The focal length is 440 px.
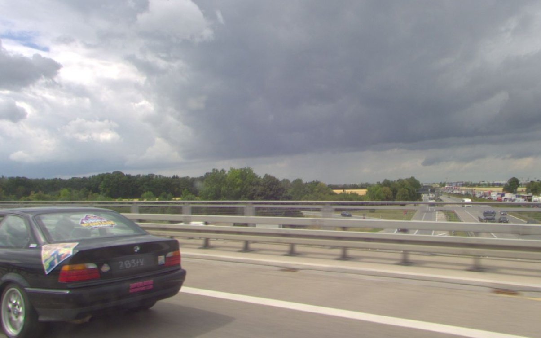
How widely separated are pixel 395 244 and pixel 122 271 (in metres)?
5.58

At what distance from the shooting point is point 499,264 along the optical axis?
26.2 ft

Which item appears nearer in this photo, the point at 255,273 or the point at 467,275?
the point at 467,275

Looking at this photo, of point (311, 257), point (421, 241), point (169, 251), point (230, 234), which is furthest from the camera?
point (230, 234)

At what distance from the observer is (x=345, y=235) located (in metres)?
8.81

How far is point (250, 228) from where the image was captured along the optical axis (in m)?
10.3

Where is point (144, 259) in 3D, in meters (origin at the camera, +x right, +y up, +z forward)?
(-1.18, -0.82, 4.20)

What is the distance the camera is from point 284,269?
8.81 metres

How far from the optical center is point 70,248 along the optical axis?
4.30 metres

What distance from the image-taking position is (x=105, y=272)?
3.91 meters

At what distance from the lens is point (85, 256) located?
4134 millimetres

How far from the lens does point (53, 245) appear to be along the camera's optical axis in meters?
5.13

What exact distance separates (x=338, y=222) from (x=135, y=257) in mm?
5743

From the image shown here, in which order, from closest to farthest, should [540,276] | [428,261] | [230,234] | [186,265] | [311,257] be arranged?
[186,265]
[540,276]
[428,261]
[311,257]
[230,234]

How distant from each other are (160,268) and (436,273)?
517cm

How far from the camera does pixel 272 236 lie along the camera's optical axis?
9931 mm

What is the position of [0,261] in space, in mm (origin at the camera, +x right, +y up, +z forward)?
(-2862, -958, 4873)

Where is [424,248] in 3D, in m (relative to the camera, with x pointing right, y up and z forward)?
(2.83, -1.41, 7.85)

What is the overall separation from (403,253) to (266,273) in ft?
8.83

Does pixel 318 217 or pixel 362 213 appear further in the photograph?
pixel 318 217

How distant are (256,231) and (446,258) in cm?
421

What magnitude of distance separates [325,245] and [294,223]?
105cm

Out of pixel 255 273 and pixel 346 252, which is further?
pixel 346 252
